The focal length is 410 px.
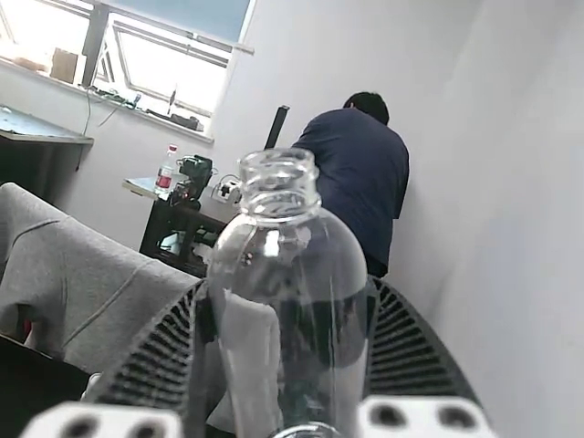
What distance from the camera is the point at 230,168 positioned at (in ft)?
8.78

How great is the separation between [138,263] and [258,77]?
6.797 ft

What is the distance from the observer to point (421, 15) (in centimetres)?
252.0

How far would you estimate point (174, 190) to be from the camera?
1692 millimetres

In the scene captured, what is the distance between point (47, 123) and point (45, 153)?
271 millimetres

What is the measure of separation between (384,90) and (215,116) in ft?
3.55

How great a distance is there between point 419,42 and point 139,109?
70.07 inches

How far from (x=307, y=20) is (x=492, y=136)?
1.29 metres

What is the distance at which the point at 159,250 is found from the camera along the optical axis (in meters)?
1.82

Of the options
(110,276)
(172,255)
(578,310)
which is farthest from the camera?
(172,255)

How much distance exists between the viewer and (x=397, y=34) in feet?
8.35

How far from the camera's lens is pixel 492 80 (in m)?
2.24

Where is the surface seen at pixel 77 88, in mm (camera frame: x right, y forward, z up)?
(-1279, 2528, 766)

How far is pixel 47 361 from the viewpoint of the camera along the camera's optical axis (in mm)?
611

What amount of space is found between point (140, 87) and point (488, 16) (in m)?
2.14

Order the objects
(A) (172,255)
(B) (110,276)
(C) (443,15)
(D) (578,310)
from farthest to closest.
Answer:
1. (C) (443,15)
2. (A) (172,255)
3. (D) (578,310)
4. (B) (110,276)

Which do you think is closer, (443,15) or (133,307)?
(133,307)

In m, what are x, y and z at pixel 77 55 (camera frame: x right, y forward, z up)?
(-1.262, 2.493, 0.959)

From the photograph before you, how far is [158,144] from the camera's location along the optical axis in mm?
2602

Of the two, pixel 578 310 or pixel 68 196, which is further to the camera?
pixel 68 196

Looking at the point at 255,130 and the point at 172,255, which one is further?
the point at 255,130

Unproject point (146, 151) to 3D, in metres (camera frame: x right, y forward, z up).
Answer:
(-0.885, 2.606, 0.395)

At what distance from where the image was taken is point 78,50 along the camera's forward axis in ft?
8.43
